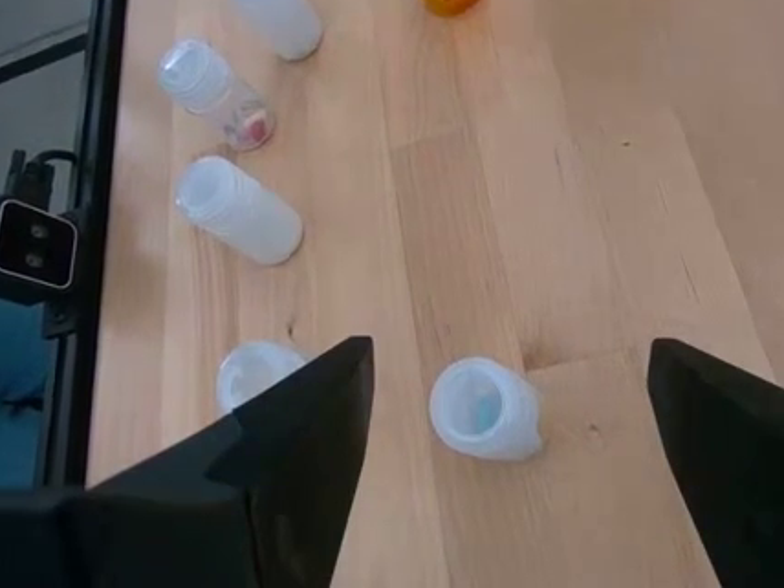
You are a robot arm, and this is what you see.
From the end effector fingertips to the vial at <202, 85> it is 26 centimeters.
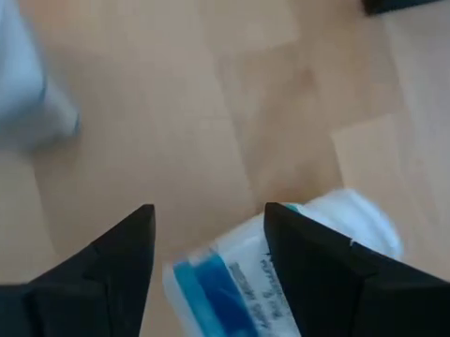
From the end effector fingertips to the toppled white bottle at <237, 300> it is 3 centimeters.
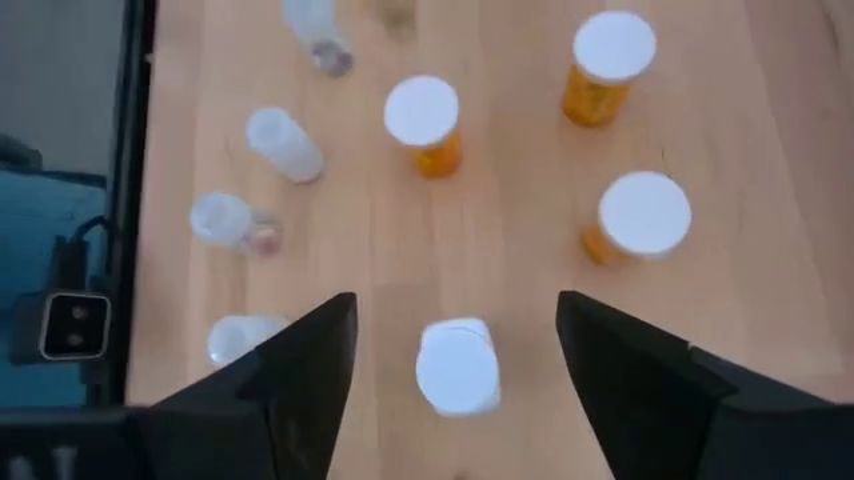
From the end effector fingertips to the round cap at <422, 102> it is 18 centimeters.
